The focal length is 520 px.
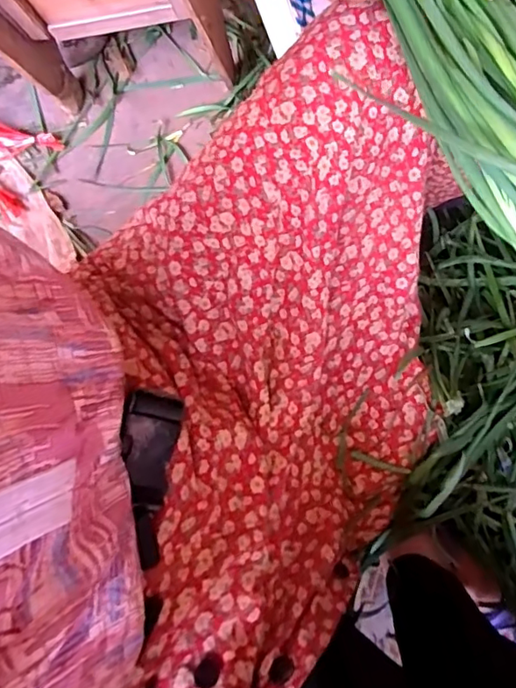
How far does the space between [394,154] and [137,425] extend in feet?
0.841

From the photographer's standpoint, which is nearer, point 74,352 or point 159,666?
point 74,352

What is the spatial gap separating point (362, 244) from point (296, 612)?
0.268 meters

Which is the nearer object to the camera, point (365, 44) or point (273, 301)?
point (365, 44)

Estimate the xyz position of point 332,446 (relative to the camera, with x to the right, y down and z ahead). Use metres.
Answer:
(0.072, 0.084, 0.507)

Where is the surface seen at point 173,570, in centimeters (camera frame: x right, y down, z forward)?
(-4.6, 12.9, 37.6)

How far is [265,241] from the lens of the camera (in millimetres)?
390

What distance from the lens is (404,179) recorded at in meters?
0.383

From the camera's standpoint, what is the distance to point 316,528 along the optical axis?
0.464 metres

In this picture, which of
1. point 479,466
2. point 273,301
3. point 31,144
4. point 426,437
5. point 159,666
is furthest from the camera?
point 31,144

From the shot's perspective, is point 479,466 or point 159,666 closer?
point 159,666

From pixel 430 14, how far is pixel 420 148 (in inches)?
5.48

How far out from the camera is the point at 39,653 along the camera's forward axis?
0.234 metres

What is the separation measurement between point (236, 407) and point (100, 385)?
0.157 m

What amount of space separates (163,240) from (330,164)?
5.81 inches

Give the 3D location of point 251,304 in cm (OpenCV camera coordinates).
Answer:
(-0.2, -3.6, 41.7)

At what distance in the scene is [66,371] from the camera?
0.277 m

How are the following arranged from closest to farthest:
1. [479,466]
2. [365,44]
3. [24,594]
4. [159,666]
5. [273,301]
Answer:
[24,594] < [365,44] < [159,666] < [273,301] < [479,466]

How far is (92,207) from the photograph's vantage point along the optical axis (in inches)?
33.42

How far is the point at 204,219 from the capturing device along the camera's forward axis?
39.8 cm

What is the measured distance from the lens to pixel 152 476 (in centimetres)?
34.4

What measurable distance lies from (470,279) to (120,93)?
66.2cm

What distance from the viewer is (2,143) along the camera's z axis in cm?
89.2
